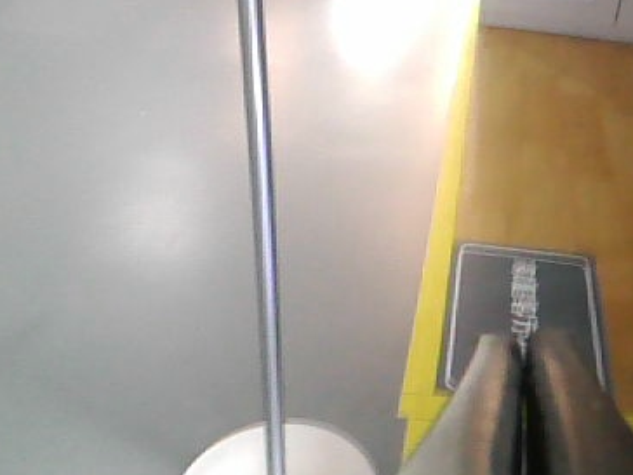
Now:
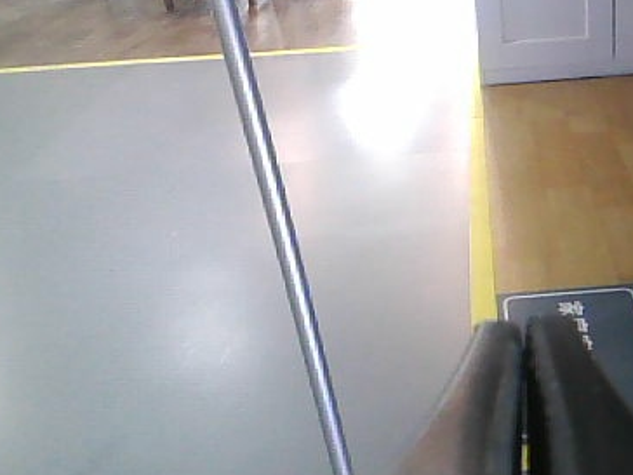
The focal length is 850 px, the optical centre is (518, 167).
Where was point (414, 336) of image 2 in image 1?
[365, 266]
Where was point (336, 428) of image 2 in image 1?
[272, 353]
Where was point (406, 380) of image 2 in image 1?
[348, 308]
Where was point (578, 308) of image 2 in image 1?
[531, 268]
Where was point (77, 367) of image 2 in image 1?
[21, 231]
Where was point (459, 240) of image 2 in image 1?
[427, 179]
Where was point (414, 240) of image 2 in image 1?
[382, 170]
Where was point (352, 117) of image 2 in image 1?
[342, 30]
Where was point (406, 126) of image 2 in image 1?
[395, 50]
